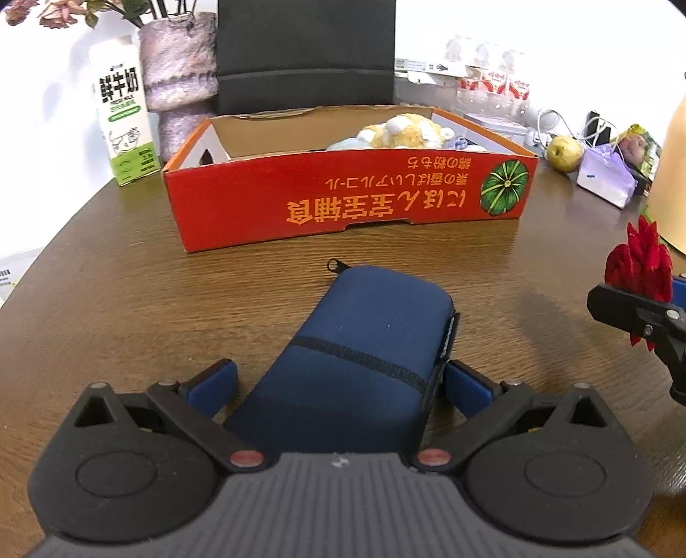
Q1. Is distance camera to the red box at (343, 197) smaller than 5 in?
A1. nope

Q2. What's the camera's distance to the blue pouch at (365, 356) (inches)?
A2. ~5.3 in

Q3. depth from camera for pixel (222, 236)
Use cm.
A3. ~23.7 cm

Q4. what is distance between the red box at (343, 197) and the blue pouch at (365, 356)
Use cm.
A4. ~14.4 cm

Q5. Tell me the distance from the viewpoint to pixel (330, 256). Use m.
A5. ~0.238 m

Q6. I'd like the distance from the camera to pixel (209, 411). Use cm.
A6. ~11.2 cm

